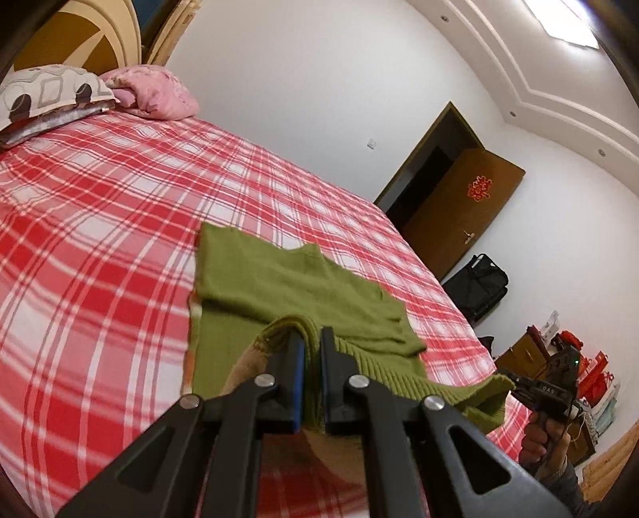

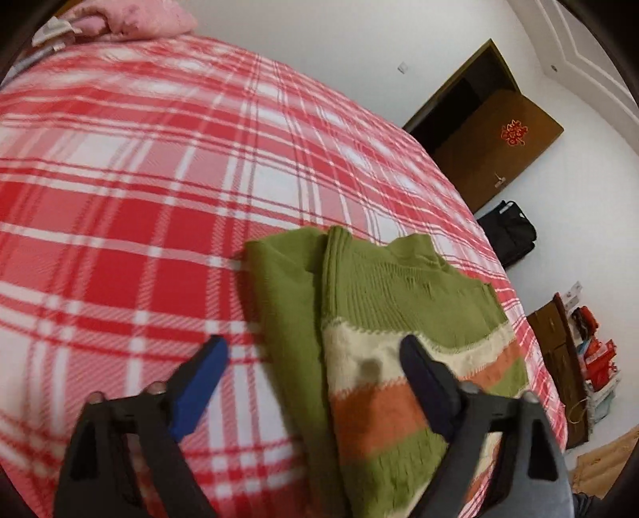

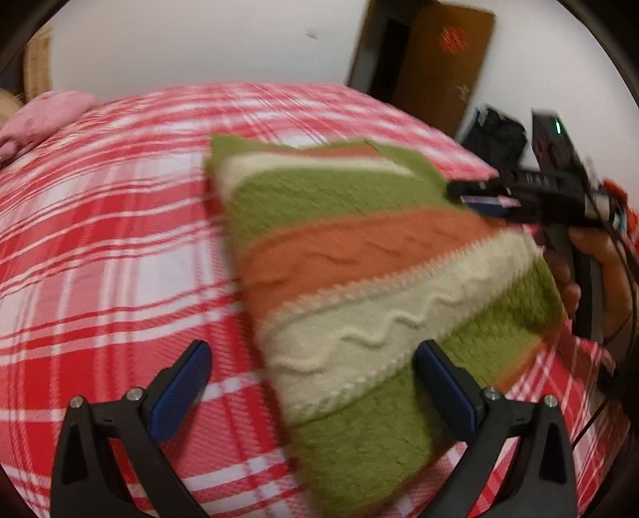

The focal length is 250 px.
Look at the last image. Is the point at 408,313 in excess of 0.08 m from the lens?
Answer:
Yes.
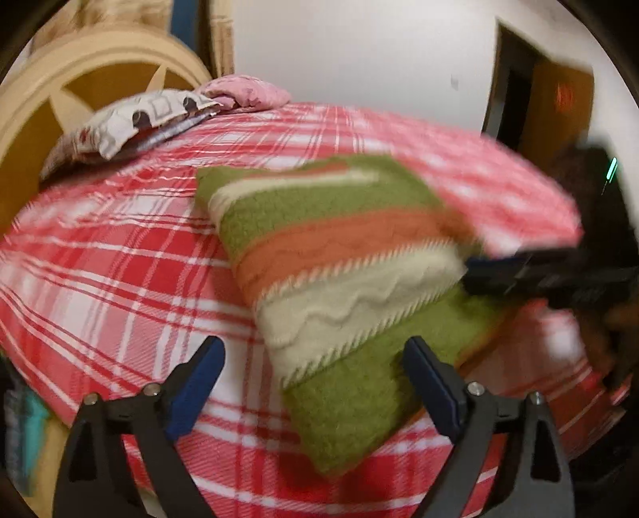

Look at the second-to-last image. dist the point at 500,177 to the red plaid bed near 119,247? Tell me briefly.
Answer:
Close to 0.3 m.
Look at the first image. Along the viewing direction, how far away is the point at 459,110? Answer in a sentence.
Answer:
The depth is 1.9 m.
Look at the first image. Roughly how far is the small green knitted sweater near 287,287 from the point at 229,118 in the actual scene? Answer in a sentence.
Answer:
It's about 1.9 m.
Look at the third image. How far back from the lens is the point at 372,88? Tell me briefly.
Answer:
Estimated at 3.1 m.
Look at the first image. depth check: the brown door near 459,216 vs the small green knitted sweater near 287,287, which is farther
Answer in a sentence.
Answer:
I think the brown door.
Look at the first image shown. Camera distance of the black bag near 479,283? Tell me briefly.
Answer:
Maybe 2.0 m.
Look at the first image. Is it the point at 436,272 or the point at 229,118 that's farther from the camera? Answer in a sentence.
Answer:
The point at 436,272 is farther.
